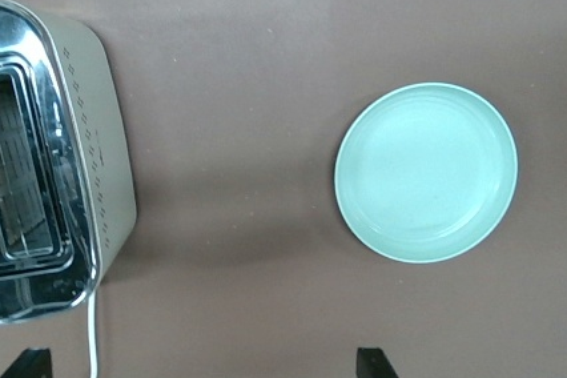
How wide must the gripper open to fit around the mint-green plate? Roughly is fine.

Roughly 198 mm.

